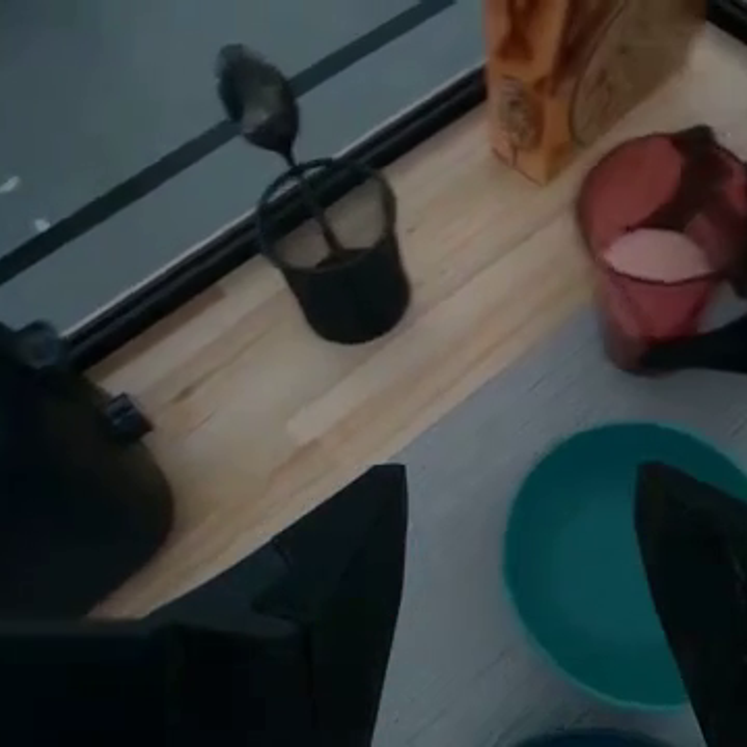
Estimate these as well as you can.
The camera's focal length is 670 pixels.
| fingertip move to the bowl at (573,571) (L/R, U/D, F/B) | 5.2 centimeters to the right; 19.2 centimeters down; 24.6 centimeters forward. |
